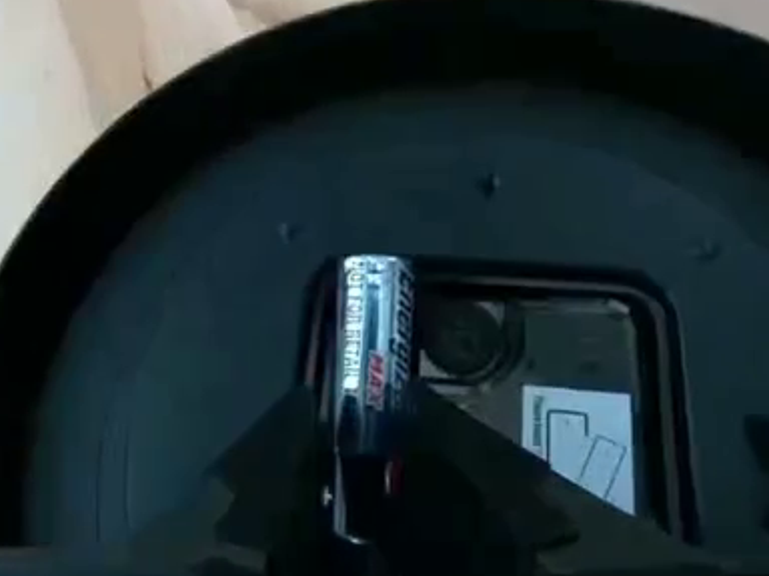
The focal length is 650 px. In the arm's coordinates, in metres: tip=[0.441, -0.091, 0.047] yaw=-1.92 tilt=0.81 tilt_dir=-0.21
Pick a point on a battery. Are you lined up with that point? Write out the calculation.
Battery: at (367, 343)
Where the gripper would land if lowered vertically: (358, 412)
Offset right in the picture ≈ 0.003 m
Offset up in the picture ≈ 0.006 m
Picture right, in the arm's axes = (cos(yaw), sin(yaw)) = (cos(-1.92), sin(-1.92)) = (-0.342, -0.940)
Picture up, in the arm's axes = (-sin(yaw), cos(yaw)) = (0.940, -0.342)
Move = offset right × picture right + offset up × picture up = 0.003 × (-0.342, -0.940) + 0.006 × (0.940, -0.342) = (0.005, -0.005) m
Target = tip + move = (0.441, -0.091) + (0.005, -0.005) = (0.446, -0.096) m
Length of the move = √(0.005² + (-0.005)²) = 0.007 m
Lined up (within 0.02 m)? 0.007 < 0.02, so yes
